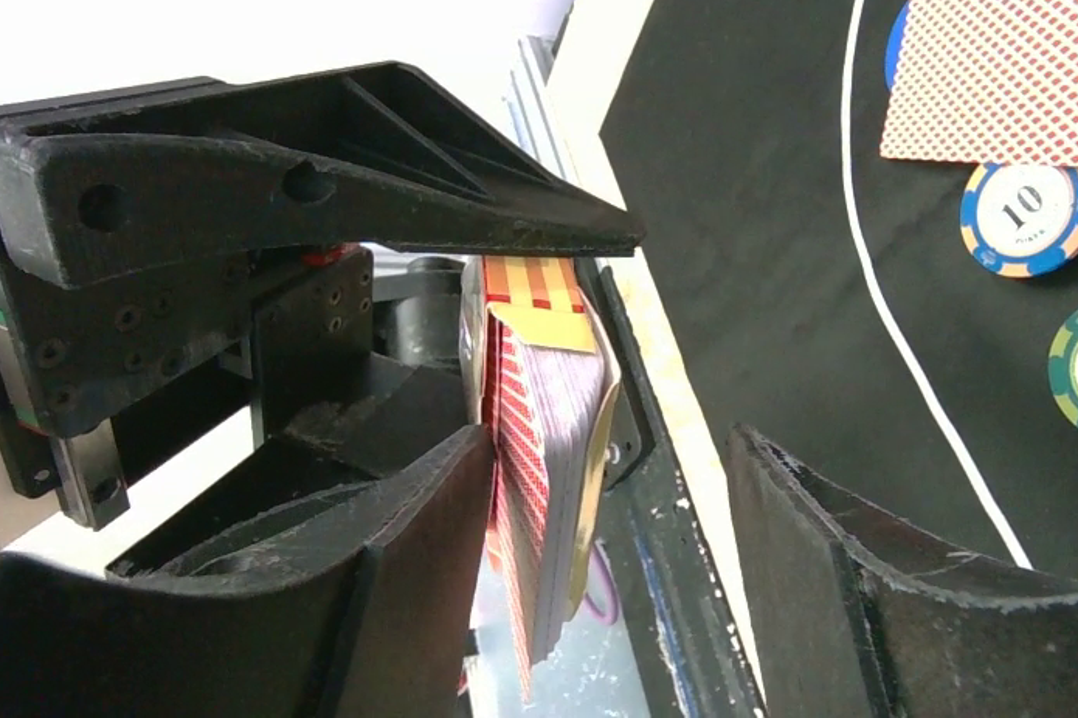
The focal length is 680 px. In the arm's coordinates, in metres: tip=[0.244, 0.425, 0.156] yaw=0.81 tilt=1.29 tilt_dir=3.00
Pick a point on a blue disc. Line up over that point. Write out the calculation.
Blue disc: pixel (897, 28)
Going straight down, the gripper lands at: (1006, 454)
Gap right in the image ≈ -0.023 m
Gap up in the image ≈ 0.149 m
Image right, in the arm's axes = (cos(yaw), sin(yaw)) = (cos(0.81), sin(0.81)) = (0.689, 0.724)
Image up, in the arm's axes = (-sin(yaw), cos(yaw)) = (-0.724, 0.689)
Move = gap right × image right + gap up × image up = -0.023 × (0.689, 0.724) + 0.149 × (-0.724, 0.689) = (-0.124, 0.086) m
New position = tip + move = (0.244, 0.425) + (-0.124, 0.086) = (0.120, 0.511) m
Length of the move = √((-0.124)² + 0.086²) = 0.151 m
Already lined up (within 0.02 m)? 0.151 ≥ 0.02, so no
